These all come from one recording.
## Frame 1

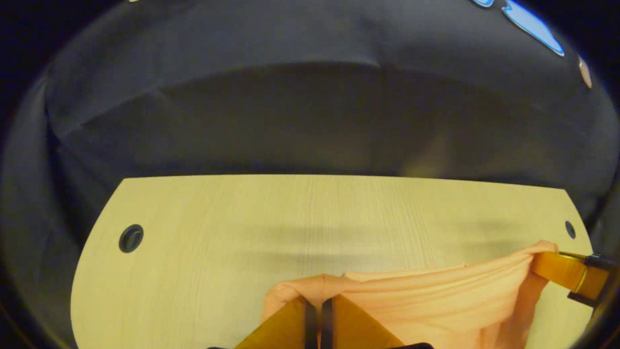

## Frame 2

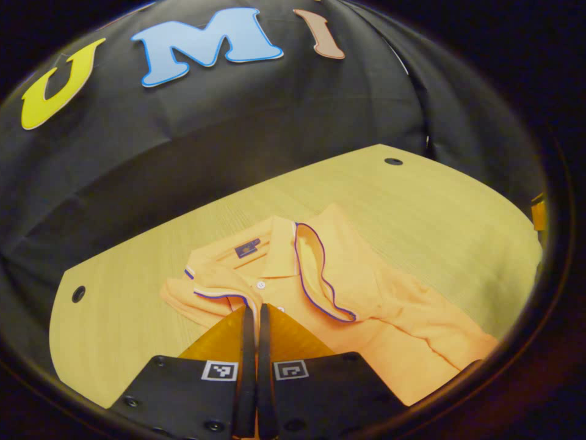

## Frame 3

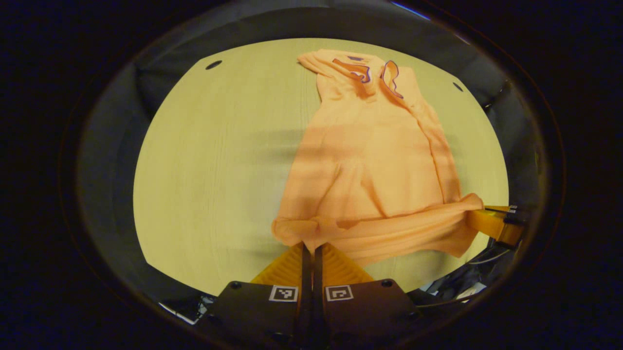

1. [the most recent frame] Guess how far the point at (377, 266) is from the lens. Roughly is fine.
Its depth is about 18 cm.
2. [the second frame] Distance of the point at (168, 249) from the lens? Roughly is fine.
I'd estimate 31 cm.
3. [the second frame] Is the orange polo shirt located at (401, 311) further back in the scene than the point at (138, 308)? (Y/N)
N
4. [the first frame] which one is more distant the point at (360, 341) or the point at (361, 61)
The point at (361, 61) is the farther one.
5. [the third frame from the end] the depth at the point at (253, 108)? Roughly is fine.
The point at (253, 108) sits about 29 cm away.
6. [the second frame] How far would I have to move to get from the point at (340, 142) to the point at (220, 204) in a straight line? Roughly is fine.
My estimate is 36 cm.
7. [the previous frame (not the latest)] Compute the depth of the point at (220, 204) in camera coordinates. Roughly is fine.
Maybe 42 cm.
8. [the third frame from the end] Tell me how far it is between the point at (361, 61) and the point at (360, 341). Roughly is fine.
Around 30 cm.
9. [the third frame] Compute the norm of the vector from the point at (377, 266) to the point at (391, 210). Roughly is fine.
That's roughly 10 cm.
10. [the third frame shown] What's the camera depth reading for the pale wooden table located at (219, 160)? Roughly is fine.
Roughly 24 cm.
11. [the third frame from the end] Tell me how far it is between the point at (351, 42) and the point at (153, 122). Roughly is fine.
Around 35 cm, point to point.
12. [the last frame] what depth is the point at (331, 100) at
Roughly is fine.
Estimated at 25 cm.
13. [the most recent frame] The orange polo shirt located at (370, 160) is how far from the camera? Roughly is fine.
Close to 21 cm.
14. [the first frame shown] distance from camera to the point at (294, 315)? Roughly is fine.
About 10 cm from the camera.
